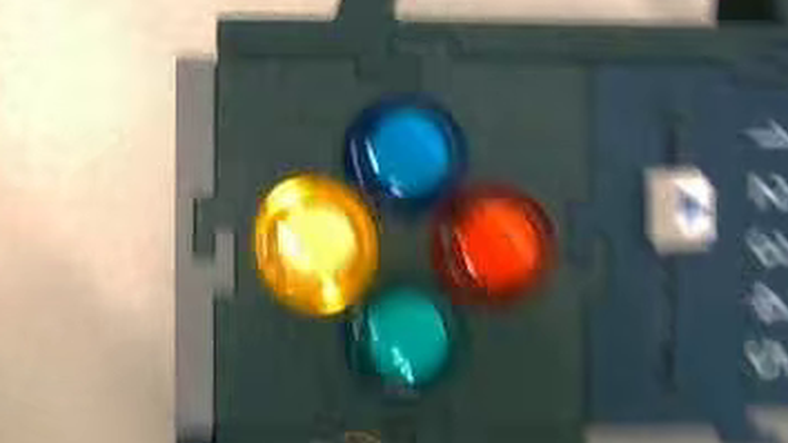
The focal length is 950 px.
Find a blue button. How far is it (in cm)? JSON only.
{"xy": [406, 139], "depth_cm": 24.5}
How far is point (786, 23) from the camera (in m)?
0.25
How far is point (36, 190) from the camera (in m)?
0.34
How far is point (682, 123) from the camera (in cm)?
25.4
